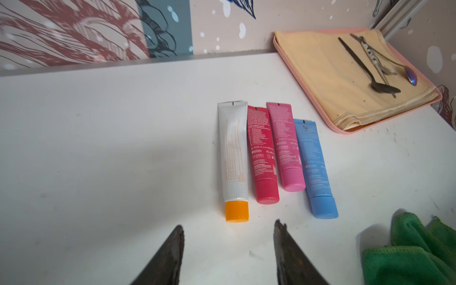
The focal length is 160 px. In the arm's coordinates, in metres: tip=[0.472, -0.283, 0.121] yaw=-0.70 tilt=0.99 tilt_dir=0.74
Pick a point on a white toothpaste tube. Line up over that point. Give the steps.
White toothpaste tube: at (234, 153)
Where the gripper would land: (209, 233)
Error right in the image ≈ 0.027 m
Error up in the image ≈ 0.088 m
Image right, in the arm's axes = (cos(yaw), sin(yaw)) = (cos(-0.70), sin(-0.70)) = (0.765, -0.644)
Image up, in the arm's axes = (-sin(yaw), cos(yaw)) = (0.644, 0.765)
Move = error right * image right + error up * image up = 0.027 * (0.765, -0.644) + 0.088 * (0.644, 0.765) = (0.077, 0.050) m
Goal = tip + move = (0.472, -0.283) + (0.077, 0.050) = (0.549, -0.233) m
Distance to move = sqrt(0.077^2 + 0.050^2) = 0.092 m
Already lined up (within 0.02 m)? 0.092 >= 0.02, so no
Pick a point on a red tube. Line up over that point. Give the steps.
Red tube: at (263, 158)
Where the gripper would land: (209, 233)
Error right in the image ≈ 0.067 m
Error up in the image ≈ 0.084 m
Image right, in the arm's axes = (cos(yaw), sin(yaw)) = (cos(-0.70), sin(-0.70)) = (0.765, -0.644)
Image up, in the arm's axes = (-sin(yaw), cos(yaw)) = (0.644, 0.765)
Move = error right * image right + error up * image up = 0.067 * (0.765, -0.644) + 0.084 * (0.644, 0.765) = (0.105, 0.021) m
Goal = tip + move = (0.472, -0.283) + (0.105, 0.021) = (0.577, -0.262) m
Distance to move = sqrt(0.105^2 + 0.021^2) = 0.107 m
Already lined up (within 0.02 m)? 0.107 >= 0.02, so no
